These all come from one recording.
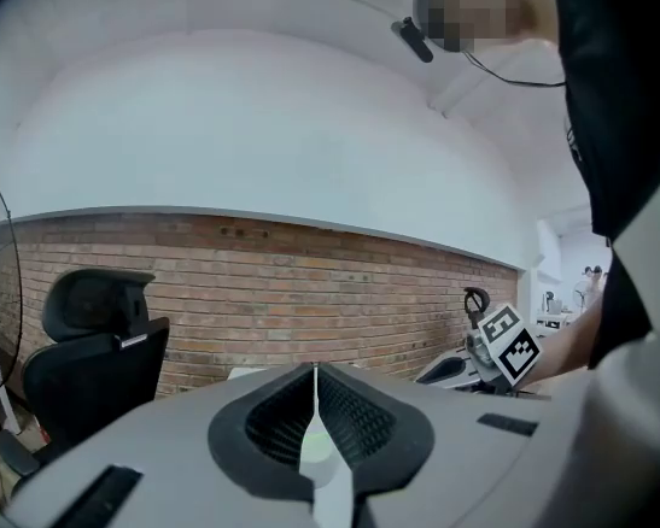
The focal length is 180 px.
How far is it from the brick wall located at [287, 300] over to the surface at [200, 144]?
~840 millimeters
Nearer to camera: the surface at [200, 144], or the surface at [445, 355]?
the surface at [445, 355]
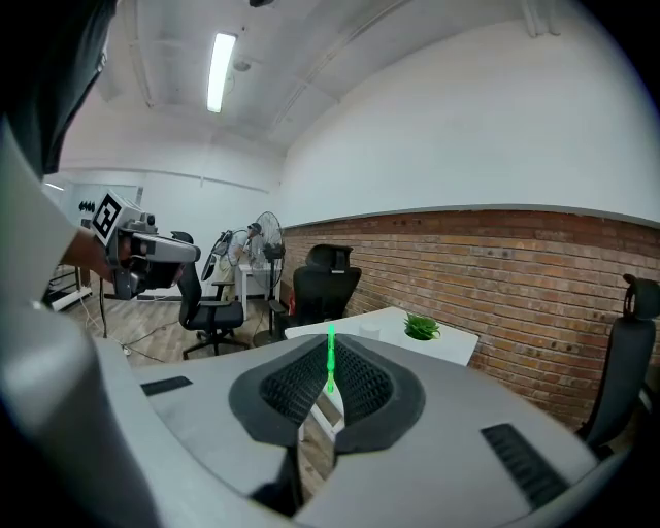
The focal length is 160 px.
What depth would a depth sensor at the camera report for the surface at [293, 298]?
~2015 millimeters
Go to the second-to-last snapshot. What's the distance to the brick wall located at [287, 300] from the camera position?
~820 millimeters
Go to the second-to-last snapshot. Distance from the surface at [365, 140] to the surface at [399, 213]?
~460 millimeters
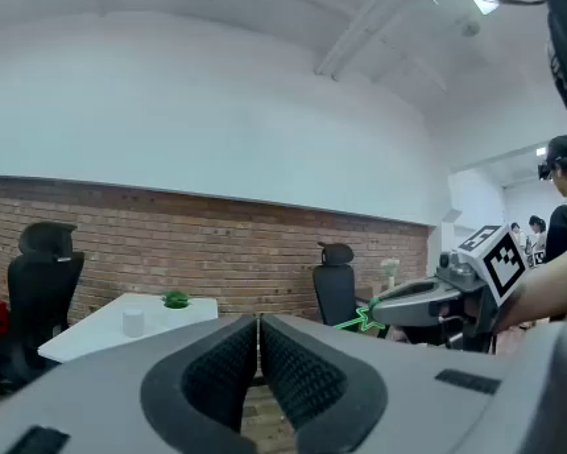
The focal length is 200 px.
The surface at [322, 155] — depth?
~1557 millimeters
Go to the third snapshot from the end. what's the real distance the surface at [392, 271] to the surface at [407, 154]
~754 millimeters
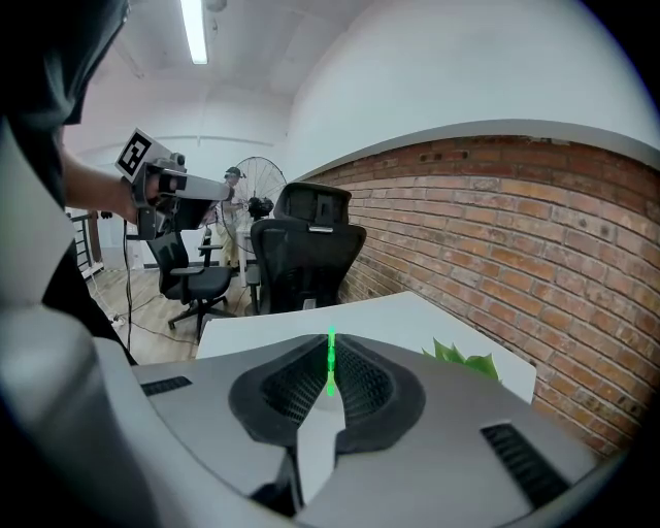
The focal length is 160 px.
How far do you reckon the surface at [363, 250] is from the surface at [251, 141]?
~2711 millimeters
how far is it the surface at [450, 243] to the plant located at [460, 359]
~509 millimeters
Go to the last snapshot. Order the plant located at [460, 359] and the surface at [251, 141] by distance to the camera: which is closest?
the plant located at [460, 359]
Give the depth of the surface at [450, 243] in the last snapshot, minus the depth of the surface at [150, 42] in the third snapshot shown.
-473 millimeters
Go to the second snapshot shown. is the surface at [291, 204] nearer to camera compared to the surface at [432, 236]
no
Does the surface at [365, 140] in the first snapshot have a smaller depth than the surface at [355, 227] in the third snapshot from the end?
yes
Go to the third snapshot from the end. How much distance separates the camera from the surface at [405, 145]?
~895 millimeters
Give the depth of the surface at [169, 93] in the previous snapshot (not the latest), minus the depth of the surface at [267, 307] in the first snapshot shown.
292 millimeters
